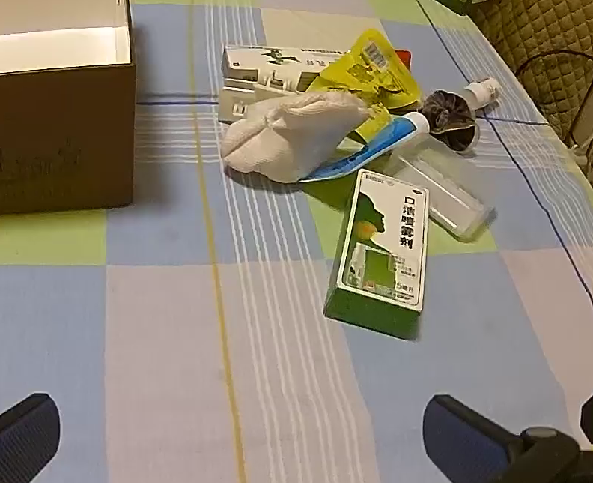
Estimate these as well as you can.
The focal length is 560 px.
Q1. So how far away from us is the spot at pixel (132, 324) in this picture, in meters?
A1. 0.318

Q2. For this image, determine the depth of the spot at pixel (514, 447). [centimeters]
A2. 9.6

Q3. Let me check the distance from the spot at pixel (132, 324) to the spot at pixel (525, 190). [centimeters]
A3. 36.4

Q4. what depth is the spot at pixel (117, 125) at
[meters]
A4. 0.320

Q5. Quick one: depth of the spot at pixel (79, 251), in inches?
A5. 13.5

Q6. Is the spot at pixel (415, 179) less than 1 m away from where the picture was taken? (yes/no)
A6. Yes

